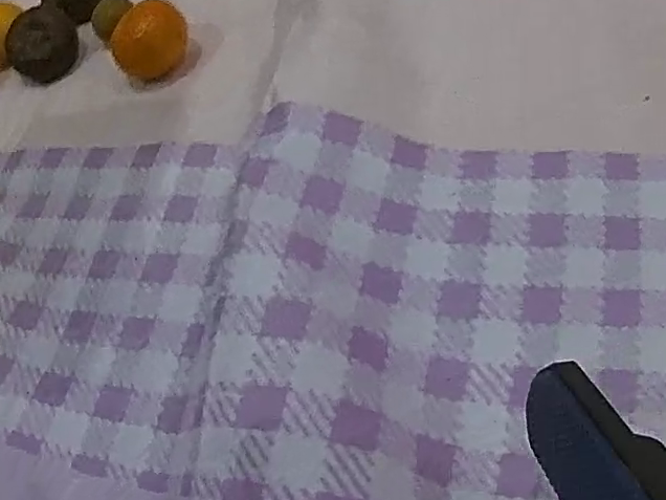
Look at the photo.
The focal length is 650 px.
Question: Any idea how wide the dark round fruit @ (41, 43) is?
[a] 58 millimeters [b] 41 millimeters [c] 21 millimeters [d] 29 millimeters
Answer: [b]

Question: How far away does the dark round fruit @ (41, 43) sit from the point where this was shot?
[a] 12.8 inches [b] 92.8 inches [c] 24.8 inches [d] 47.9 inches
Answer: [a]

